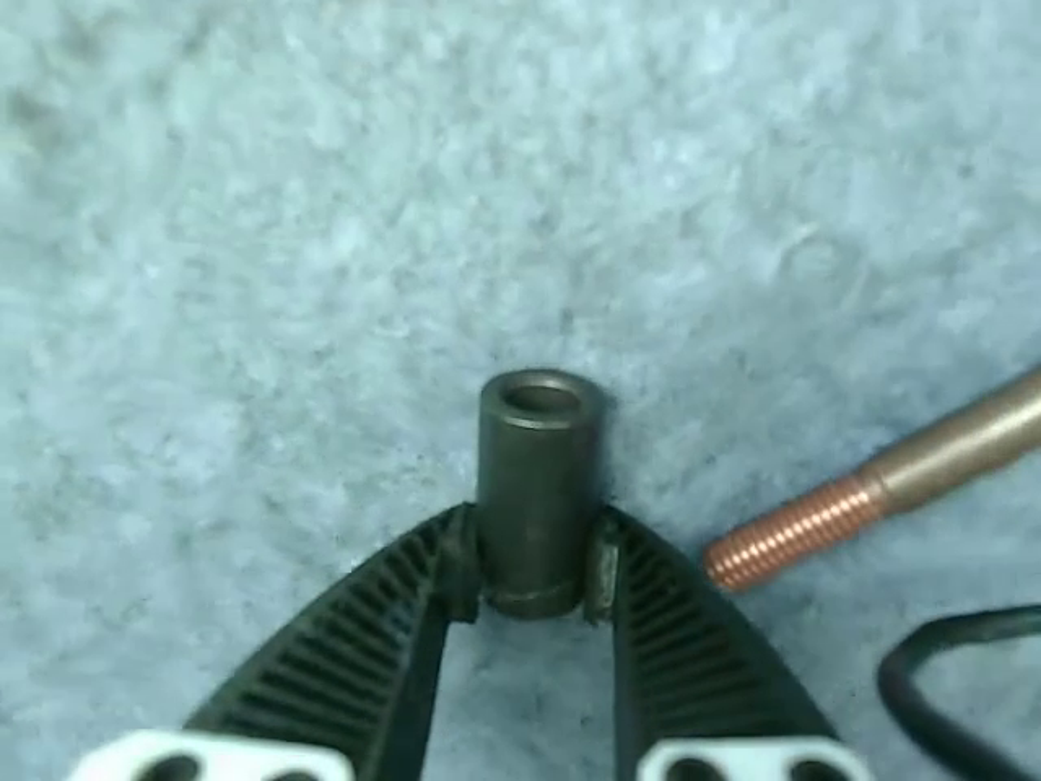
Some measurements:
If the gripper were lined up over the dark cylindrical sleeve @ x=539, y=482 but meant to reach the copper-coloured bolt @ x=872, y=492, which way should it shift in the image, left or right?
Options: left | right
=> right
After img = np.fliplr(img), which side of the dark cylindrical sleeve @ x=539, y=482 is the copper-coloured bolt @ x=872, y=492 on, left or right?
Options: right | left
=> left
